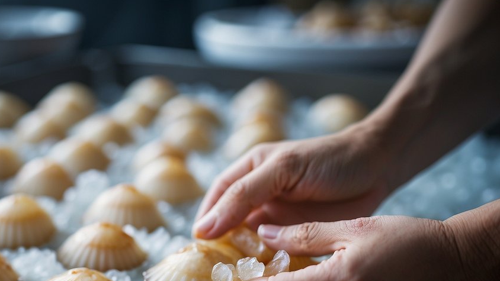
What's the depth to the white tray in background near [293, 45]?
111.1 cm
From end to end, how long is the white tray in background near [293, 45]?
27.2 cm
